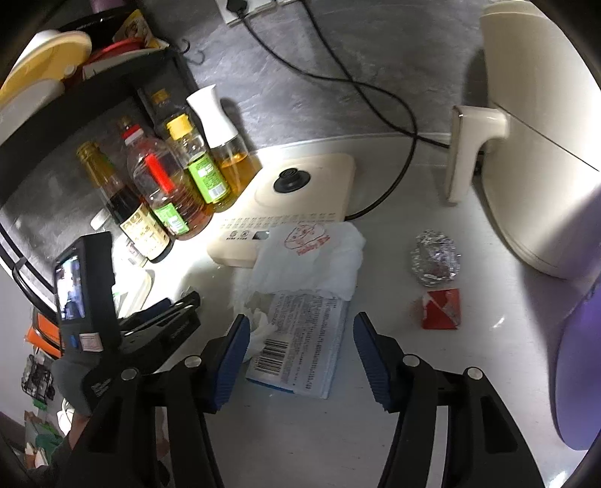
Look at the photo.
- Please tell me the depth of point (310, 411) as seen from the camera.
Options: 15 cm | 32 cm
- 15 cm
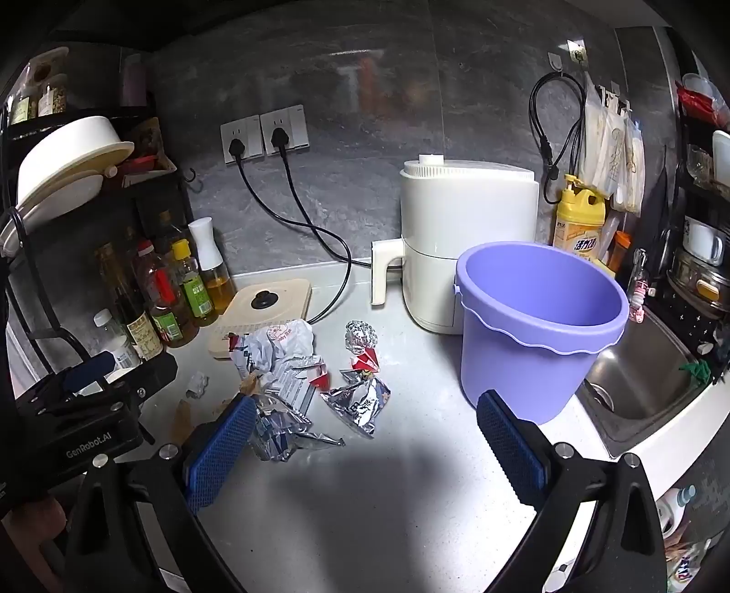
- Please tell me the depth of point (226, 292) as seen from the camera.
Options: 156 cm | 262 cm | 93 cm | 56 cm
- 56 cm
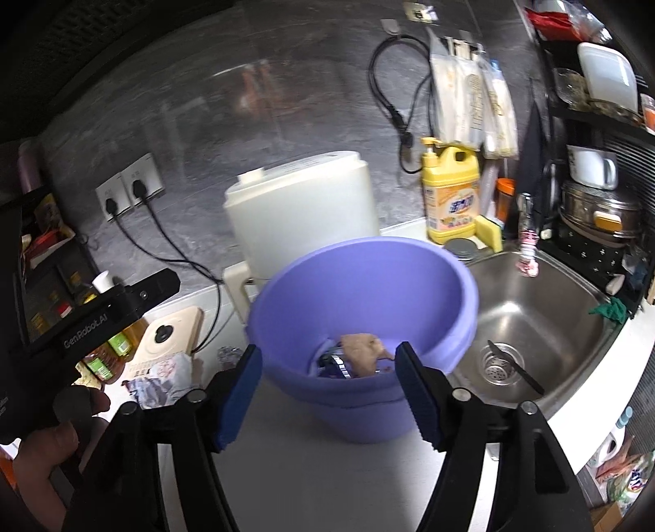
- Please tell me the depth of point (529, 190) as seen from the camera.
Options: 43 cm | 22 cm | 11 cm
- 43 cm
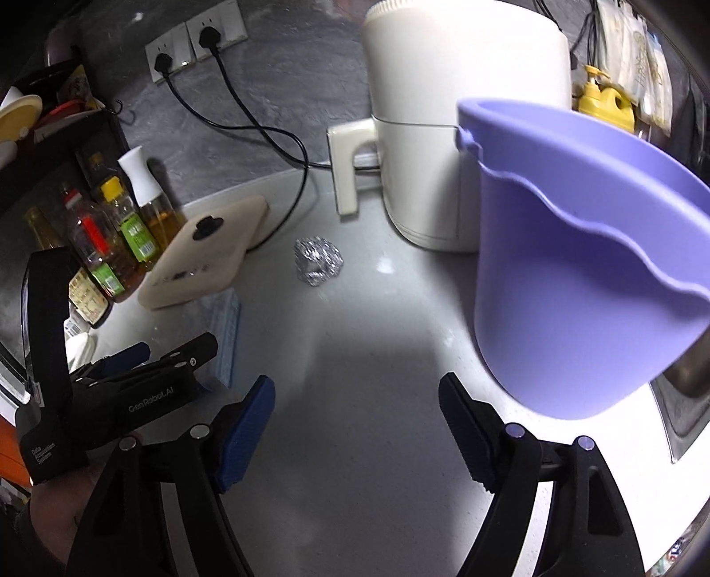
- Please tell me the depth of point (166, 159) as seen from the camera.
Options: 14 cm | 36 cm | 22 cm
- 36 cm
